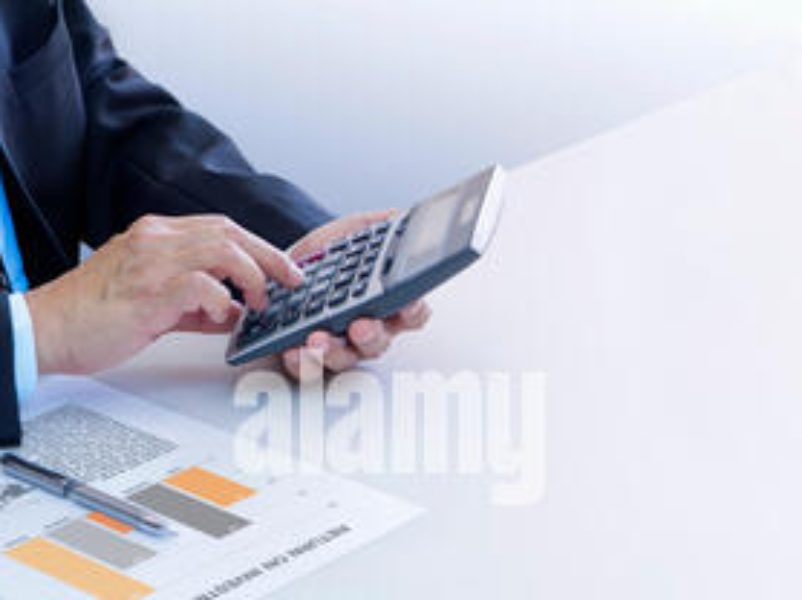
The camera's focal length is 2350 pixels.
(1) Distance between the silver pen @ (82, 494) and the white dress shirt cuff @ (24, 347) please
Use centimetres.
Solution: about 13cm
